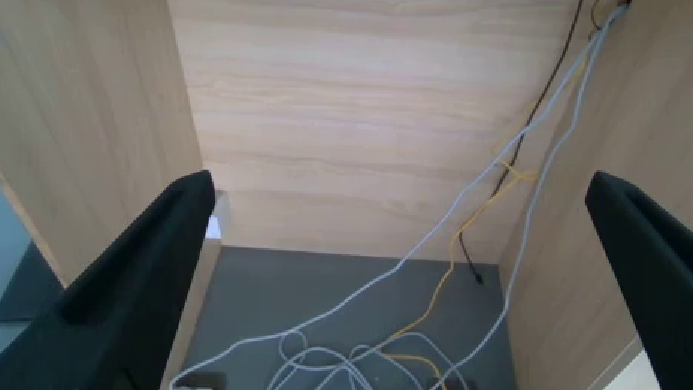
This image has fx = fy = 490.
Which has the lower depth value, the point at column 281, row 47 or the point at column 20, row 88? the point at column 20, row 88
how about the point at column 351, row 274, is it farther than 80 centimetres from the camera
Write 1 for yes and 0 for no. 1
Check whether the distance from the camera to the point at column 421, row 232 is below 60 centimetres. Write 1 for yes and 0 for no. 0
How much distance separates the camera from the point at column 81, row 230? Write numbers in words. sixty-seven centimetres
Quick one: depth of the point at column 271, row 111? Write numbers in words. ninety-nine centimetres
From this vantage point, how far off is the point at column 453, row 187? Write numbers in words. one hundred ten centimetres
